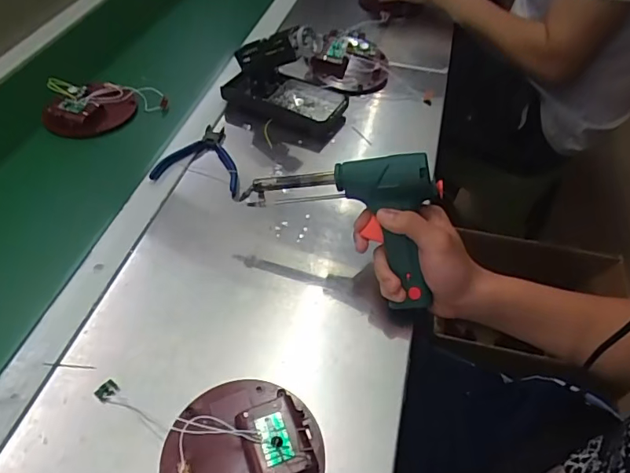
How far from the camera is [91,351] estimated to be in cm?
43.8

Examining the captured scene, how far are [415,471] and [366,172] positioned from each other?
0.296 metres

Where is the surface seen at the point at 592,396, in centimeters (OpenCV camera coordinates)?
(31.0, 17.8, 54.2)

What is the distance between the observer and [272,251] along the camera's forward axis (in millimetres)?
568

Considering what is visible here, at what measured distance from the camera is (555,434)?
517mm

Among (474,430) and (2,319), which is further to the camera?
(2,319)

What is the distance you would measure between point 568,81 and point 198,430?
79.1cm

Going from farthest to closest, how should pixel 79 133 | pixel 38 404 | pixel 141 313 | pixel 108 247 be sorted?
pixel 79 133
pixel 108 247
pixel 141 313
pixel 38 404

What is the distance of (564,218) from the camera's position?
147.6 centimetres

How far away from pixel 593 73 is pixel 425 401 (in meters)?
0.638

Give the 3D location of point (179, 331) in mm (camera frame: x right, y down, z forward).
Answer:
(-127, 88, 454)

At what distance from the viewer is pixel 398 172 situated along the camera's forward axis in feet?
1.418

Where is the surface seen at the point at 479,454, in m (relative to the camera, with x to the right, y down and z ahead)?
(0.168, 0.222, 0.495)

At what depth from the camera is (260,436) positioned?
36.7cm

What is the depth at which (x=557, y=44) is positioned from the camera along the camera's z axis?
749mm

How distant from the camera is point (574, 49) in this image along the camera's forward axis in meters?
0.766

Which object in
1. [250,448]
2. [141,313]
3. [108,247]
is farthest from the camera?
[108,247]

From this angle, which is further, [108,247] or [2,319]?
[2,319]

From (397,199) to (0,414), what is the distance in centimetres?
37.7

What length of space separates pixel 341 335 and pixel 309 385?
0.059 meters

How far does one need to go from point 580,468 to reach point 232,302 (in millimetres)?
348

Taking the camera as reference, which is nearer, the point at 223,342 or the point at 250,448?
the point at 250,448

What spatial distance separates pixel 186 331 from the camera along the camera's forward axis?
17.90 inches
